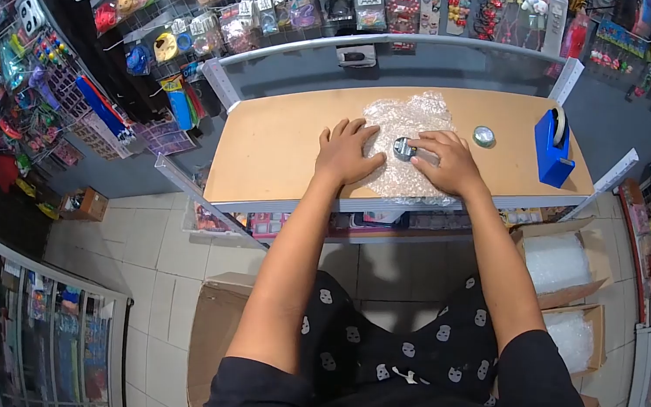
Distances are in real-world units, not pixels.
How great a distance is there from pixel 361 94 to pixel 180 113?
2.233 ft

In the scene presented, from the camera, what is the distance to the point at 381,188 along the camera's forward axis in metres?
0.476

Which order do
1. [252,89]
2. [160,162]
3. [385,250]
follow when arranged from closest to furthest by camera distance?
[160,162] → [252,89] → [385,250]

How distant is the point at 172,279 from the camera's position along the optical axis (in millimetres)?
1318

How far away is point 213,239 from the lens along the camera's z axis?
132.8 centimetres

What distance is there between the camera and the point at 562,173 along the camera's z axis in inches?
14.50

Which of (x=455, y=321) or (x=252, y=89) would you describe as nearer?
(x=455, y=321)

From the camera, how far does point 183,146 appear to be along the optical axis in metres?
1.094

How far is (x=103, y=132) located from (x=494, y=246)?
5.051ft

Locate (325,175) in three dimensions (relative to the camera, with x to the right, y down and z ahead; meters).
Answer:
(0.000, -0.048, 0.450)

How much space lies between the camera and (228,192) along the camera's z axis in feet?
1.738

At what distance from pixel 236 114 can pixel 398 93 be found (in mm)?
401

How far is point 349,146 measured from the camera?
47.9cm

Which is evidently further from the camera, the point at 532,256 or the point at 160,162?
the point at 532,256

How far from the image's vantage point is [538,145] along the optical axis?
433 millimetres

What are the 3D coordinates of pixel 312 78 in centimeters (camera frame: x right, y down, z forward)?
(-4.5, -38.8, 77.1)

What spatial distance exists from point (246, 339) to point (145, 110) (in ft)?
3.239

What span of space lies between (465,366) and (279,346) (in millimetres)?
433

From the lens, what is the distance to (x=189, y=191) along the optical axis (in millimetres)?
487

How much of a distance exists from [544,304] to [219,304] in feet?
3.180

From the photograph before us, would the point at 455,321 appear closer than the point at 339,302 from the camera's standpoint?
Yes

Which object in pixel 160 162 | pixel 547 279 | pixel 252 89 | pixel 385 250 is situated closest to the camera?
pixel 160 162

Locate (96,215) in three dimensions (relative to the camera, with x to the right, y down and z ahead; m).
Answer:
(-1.904, 0.083, 1.608)
